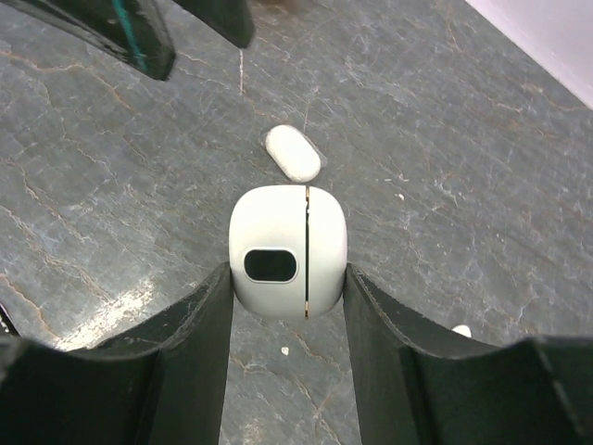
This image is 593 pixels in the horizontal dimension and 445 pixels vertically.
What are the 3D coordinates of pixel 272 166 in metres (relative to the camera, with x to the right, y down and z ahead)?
(-0.023, -0.059, 0.377)

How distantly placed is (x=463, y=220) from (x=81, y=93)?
426 millimetres

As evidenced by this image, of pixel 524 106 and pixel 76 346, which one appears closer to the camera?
pixel 76 346

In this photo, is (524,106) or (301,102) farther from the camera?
(524,106)

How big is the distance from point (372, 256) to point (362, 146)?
0.423 ft

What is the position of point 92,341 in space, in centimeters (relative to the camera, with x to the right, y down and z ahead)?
(-16.0, 9.4, 28.4)

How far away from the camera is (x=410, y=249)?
37.1 cm

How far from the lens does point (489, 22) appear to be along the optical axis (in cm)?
54.8

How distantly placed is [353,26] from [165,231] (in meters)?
0.370

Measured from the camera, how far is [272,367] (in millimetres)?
303

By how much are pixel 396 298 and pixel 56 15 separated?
12.66 inches

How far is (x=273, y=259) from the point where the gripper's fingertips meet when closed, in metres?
0.021

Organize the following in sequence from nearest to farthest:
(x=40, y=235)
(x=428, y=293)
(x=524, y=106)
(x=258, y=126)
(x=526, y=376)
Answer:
(x=526, y=376) < (x=40, y=235) < (x=428, y=293) < (x=258, y=126) < (x=524, y=106)

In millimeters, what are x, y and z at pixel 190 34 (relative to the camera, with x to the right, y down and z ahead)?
(-123, -223, 425)

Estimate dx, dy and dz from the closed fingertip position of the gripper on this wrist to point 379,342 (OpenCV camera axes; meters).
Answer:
(0.022, 0.008, -0.062)

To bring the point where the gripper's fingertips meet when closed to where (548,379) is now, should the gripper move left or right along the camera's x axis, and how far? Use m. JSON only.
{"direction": "right", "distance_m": 0.027}

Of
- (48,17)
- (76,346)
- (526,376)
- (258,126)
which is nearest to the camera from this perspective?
(526,376)

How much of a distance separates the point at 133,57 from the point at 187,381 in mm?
104

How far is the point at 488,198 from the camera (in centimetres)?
41.6

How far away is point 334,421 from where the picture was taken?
296mm

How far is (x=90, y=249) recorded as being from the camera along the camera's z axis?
1.019 feet

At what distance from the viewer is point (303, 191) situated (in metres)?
0.134

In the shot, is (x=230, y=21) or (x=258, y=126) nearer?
(x=230, y=21)

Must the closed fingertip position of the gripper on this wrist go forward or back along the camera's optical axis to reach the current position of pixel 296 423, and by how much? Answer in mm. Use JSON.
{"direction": "forward", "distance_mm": 141}

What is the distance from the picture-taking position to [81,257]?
12.08 inches

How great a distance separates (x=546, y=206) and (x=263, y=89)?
1.187 ft

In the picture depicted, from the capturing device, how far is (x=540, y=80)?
1.700 ft
